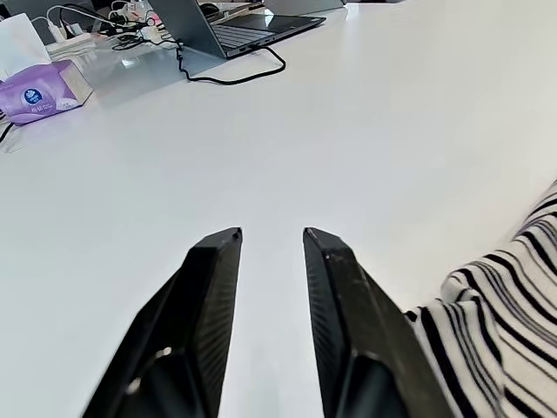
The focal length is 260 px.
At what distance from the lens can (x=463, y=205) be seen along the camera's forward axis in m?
0.18

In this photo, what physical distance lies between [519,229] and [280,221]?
5.96 inches

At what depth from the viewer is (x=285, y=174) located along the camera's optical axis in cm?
24.2

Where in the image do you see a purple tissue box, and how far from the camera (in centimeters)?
(43, 88), 42.8 centimeters

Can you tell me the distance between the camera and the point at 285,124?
1.013 ft

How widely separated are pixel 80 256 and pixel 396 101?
34.8cm

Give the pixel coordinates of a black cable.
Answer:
[231, 83]

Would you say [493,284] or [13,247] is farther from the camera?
[13,247]

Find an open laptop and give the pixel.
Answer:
[247, 21]

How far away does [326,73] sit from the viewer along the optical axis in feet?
1.29

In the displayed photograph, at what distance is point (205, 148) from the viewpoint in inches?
11.89

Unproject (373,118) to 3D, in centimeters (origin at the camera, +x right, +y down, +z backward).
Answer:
(9.9, -11.2, -28.1)

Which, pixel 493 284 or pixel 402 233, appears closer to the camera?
pixel 493 284

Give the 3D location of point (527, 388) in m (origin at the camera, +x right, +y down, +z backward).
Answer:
(0.103, 0.069, -0.107)

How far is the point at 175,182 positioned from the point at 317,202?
0.15 m

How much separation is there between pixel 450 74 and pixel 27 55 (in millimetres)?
643

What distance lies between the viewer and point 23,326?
17.8 centimetres

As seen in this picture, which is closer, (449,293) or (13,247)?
(449,293)

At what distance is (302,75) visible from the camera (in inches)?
15.92

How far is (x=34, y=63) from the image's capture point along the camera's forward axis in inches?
16.92
